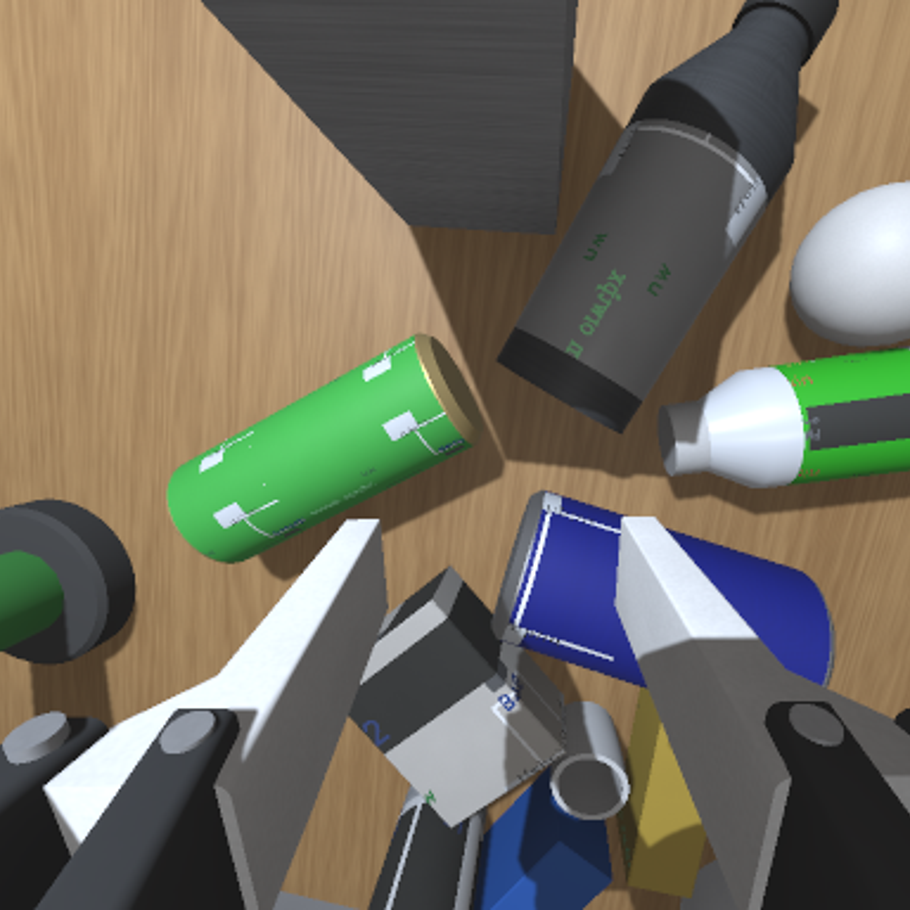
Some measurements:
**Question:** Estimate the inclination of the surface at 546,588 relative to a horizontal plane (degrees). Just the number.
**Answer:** 11

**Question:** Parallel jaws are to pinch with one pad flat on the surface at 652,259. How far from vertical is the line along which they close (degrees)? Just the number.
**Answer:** 5

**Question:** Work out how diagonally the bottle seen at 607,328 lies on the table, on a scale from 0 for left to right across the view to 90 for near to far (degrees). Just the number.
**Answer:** 61

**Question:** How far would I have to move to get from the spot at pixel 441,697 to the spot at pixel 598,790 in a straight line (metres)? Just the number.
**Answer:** 0.094

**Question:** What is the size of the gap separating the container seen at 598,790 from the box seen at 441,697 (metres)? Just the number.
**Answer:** 0.004

